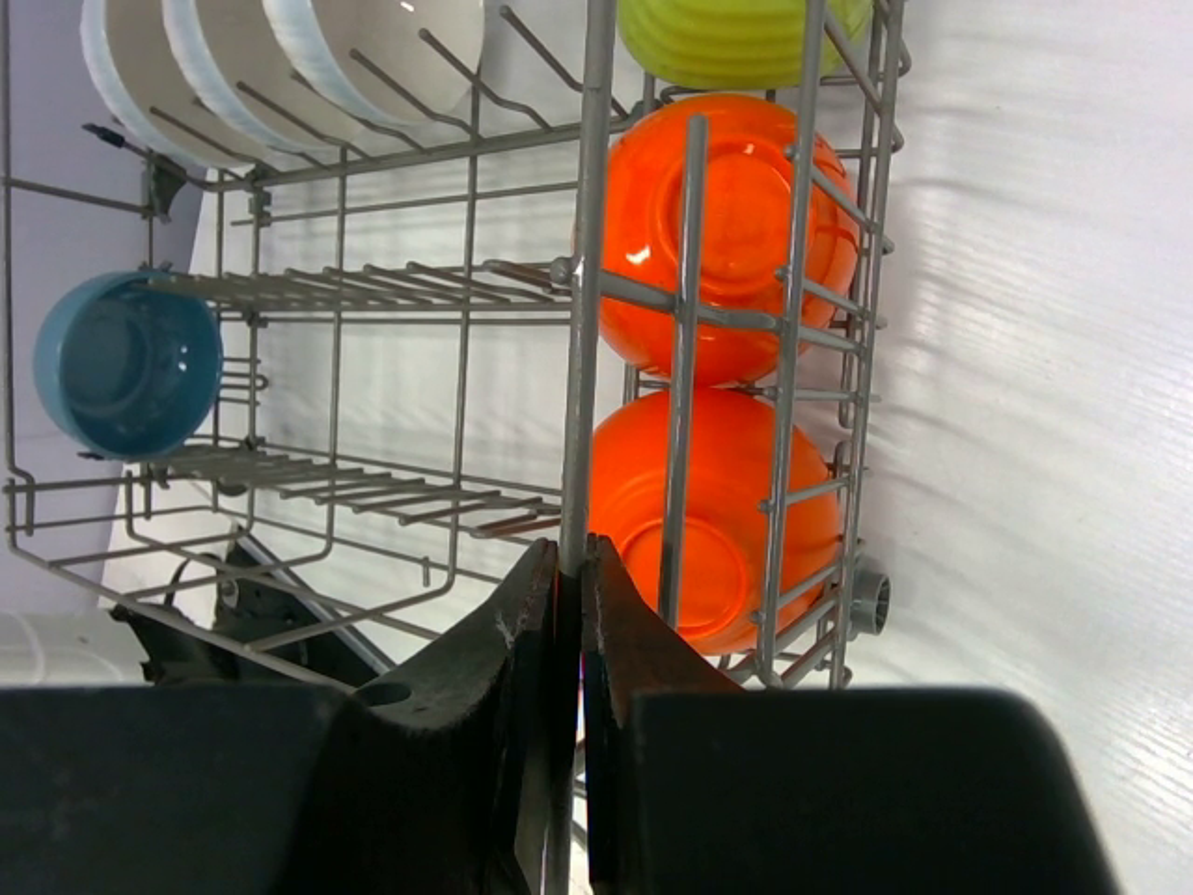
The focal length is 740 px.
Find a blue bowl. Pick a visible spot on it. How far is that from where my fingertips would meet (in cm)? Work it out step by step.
Where the fingertips would meet: pixel (574, 548), depth: about 14.9 cm
Blue bowl: pixel (131, 355), depth: about 47.4 cm
Forward = object depth - fingertip depth = 47.4 - 14.9 = 32.5 cm
Right of the fingertips: about -29.9 cm
Down from the fingertips: about -8.2 cm
Total distance = sqrt(forward^2 + right^2 + down^2) = sqrt(32.5^2 + (-29.9)^2 + (-8.2)^2) = 44.9 cm
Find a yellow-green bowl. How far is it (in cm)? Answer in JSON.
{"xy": [711, 45], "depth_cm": 25.6}
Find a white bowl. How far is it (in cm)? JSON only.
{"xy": [321, 32], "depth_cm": 30.0}
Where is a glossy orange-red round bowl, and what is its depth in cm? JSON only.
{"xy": [722, 560], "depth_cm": 25.1}
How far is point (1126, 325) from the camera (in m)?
0.272
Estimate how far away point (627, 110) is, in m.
0.339
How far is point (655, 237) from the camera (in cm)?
24.4
